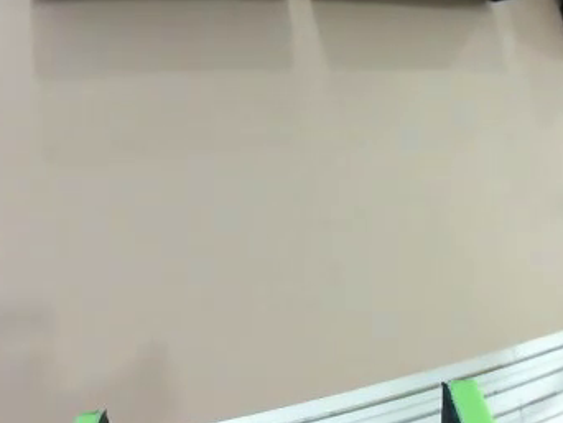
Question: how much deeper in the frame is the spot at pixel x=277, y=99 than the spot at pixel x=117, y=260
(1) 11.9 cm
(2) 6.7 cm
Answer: 2

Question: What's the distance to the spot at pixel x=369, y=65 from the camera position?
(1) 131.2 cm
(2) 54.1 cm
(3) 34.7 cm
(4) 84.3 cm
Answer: 2

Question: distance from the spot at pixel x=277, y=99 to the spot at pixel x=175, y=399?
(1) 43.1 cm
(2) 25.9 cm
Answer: 2

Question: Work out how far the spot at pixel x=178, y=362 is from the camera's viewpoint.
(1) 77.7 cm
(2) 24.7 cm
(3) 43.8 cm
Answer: 3

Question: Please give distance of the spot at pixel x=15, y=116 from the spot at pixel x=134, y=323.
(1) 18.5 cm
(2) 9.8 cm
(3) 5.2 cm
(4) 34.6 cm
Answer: 1

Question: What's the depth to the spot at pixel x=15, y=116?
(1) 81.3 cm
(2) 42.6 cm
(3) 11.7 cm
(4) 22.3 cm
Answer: 2

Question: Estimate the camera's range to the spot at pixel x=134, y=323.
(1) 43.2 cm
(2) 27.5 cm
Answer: 1

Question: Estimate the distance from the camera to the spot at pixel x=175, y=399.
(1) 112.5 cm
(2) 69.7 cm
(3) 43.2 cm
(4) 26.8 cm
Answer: 3

